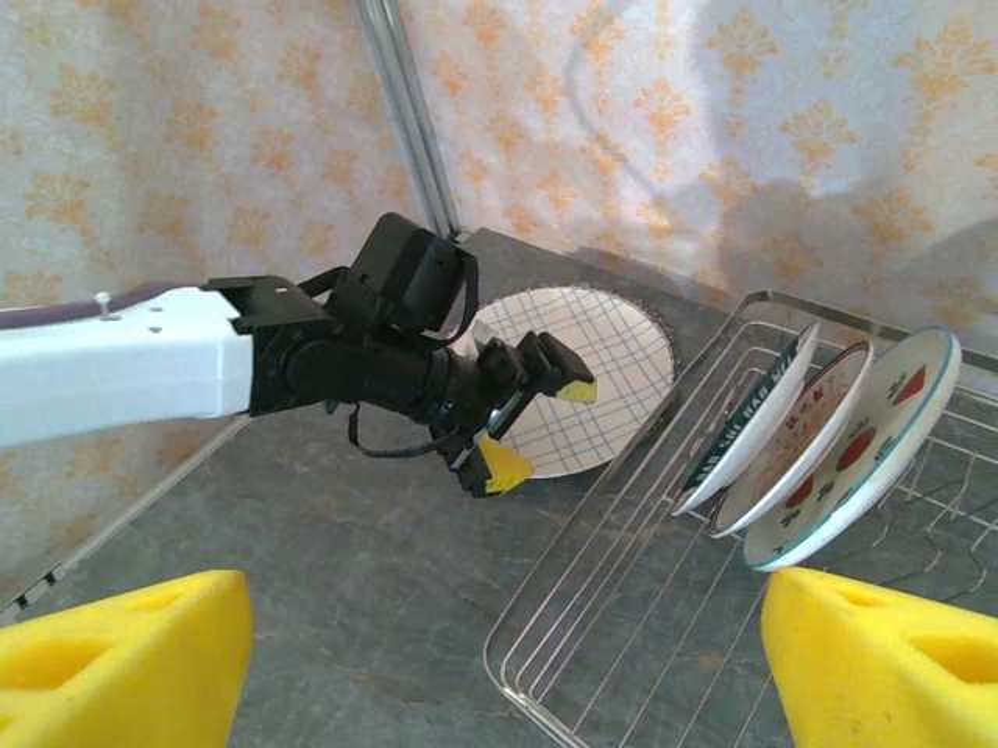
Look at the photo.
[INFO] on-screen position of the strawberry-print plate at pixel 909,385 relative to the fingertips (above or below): Above.
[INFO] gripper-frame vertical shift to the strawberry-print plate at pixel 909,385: Down: 12.0 cm.
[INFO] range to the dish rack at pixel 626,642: 46.9 cm.
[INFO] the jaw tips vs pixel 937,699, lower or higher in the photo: Higher.
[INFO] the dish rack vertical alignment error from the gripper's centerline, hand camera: Down: 32.3 cm.
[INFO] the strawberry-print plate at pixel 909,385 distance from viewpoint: 41.6 cm.
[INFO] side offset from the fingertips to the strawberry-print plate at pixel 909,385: Right: 27.8 cm.
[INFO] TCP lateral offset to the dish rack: Right: 9.3 cm.
